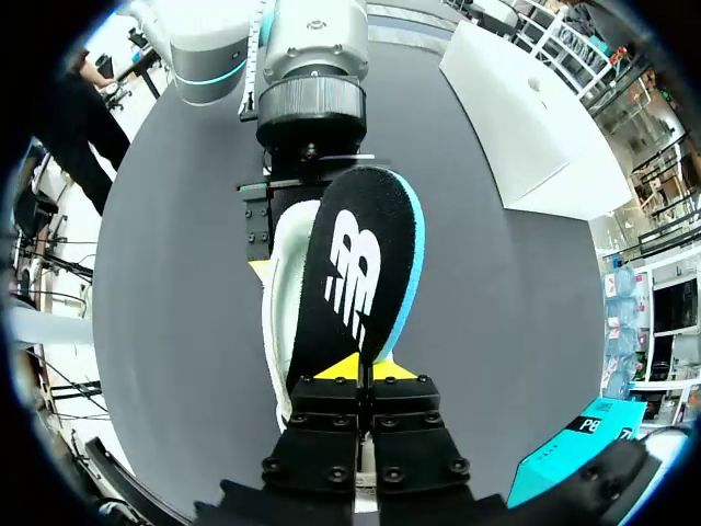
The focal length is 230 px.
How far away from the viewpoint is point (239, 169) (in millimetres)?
240

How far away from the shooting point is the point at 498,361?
23.8 cm

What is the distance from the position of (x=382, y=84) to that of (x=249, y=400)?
0.496 m

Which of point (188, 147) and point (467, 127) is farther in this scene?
point (467, 127)

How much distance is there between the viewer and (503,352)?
24.1cm

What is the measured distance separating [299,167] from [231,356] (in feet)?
0.647

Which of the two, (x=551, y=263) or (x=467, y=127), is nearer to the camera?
(x=551, y=263)

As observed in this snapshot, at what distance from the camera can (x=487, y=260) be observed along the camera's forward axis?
0.261 m

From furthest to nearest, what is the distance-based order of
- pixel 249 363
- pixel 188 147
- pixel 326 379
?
pixel 188 147, pixel 249 363, pixel 326 379

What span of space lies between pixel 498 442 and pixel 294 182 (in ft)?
1.311

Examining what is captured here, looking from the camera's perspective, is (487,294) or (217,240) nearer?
(217,240)

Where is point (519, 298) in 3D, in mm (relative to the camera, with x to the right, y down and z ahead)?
(205, 39, 258)

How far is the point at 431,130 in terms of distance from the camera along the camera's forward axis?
291mm

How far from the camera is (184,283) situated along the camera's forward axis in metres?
0.204

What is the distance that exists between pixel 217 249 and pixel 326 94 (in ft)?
0.656

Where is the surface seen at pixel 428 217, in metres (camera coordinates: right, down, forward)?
(0.073, -0.061, 0.259)

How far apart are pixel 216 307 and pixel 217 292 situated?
0.017m

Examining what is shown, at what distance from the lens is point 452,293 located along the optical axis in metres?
0.246

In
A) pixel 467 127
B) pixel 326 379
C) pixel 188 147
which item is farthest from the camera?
pixel 467 127

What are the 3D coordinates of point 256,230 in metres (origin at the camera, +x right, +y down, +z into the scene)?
(-0.091, -0.032, 0.173)

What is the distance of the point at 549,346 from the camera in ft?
0.829

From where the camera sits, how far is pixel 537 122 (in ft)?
0.575

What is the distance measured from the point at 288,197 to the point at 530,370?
0.391m
